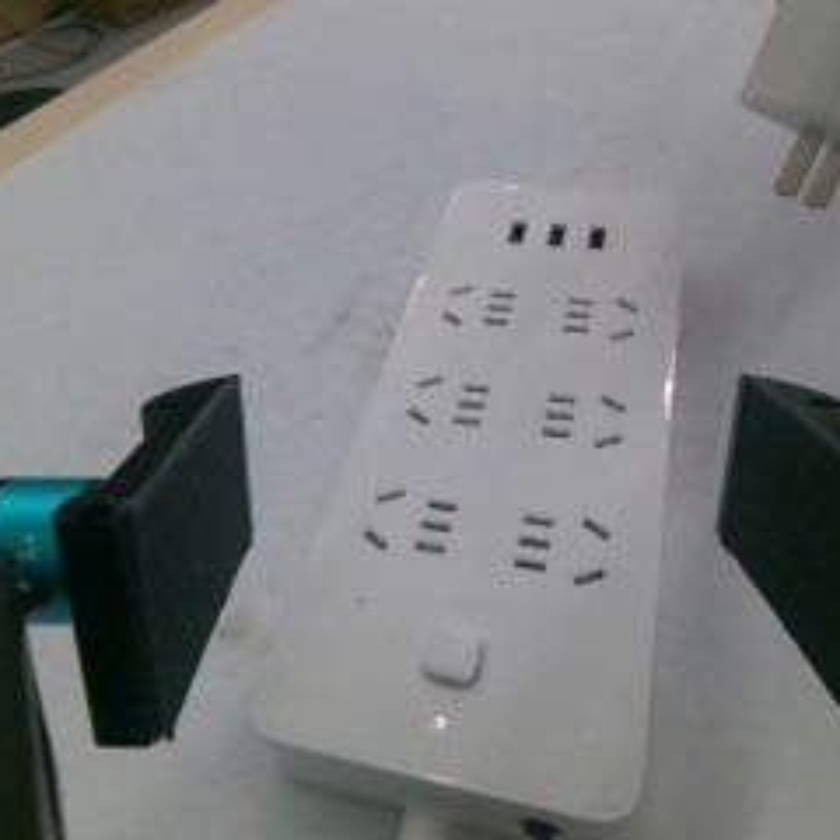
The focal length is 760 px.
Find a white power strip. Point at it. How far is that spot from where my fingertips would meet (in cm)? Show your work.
Where the fingertips would meet: at (488, 433), depth: about 11.2 cm
White power strip: at (453, 705), depth: about 16.5 cm
Forward = object depth - fingertip depth = 16.5 - 11.2 = 5.3 cm
Right of the fingertips: about -0.3 cm
Down from the fingertips: about 6.0 cm
Distance = sqrt(forward^2 + right^2 + down^2) = sqrt(5.3^2 + (-0.3)^2 + 6.0^2) = 8.0 cm
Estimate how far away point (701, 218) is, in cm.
31.4
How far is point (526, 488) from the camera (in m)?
0.201
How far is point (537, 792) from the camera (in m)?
0.152
